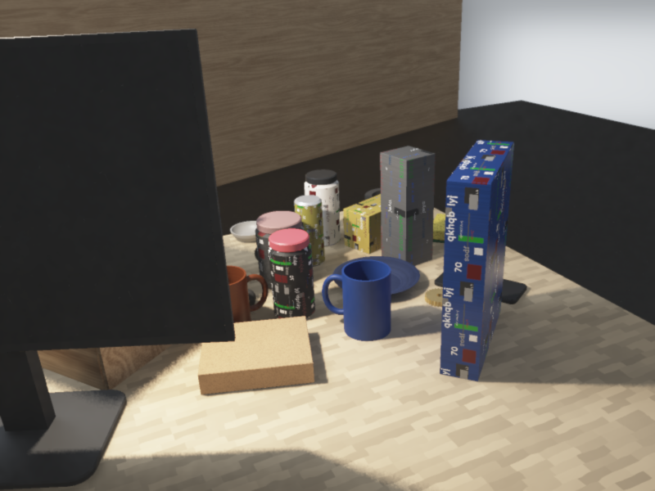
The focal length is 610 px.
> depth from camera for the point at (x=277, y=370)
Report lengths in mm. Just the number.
837
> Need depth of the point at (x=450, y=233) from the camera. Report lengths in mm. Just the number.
766
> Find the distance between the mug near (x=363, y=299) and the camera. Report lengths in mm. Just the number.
913
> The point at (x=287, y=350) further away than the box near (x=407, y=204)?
No.
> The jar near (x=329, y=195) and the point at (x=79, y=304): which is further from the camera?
jar near (x=329, y=195)
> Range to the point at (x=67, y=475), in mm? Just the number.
699
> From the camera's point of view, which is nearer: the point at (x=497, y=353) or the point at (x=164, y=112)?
point at (x=164, y=112)
